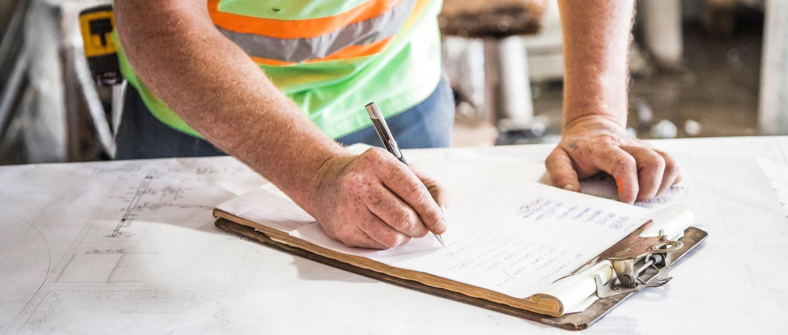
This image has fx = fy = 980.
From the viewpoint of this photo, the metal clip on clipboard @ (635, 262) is sixty-five centimetres away.
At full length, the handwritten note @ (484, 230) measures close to thirty centimetres.
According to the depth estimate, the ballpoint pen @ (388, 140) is seventy-three centimetres from the camera.
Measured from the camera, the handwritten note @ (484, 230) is seventy centimetres away.
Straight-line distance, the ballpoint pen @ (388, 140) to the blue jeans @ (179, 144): thirty-two centimetres.
